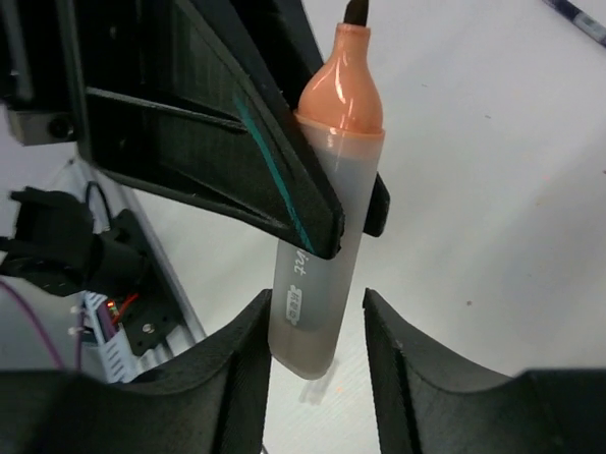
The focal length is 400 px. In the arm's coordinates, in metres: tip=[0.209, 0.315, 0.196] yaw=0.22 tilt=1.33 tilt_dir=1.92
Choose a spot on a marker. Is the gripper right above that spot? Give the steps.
Marker: at (585, 22)
Spot straight below the gripper: (427, 363)
Gap right in the picture: about 0.165 m
Gap up in the picture: about 0.259 m
Picture right, in the arm's axes = (cos(yaw), sin(yaw)) = (cos(0.22), sin(0.22)) = (0.976, 0.218)
Picture up, in the arm's axes = (-sin(yaw), cos(yaw)) = (-0.218, 0.976)
Move = gap right * picture right + gap up * picture up = 0.165 * (0.976, 0.218) + 0.259 * (-0.218, 0.976) = (0.105, 0.289) m
Target = tip + move = (0.209, 0.315) + (0.105, 0.289) = (0.314, 0.604) m
Distance to move = sqrt(0.105^2 + 0.289^2) = 0.307 m
Lined up (within 0.02 m)? 0.307 >= 0.02, so no
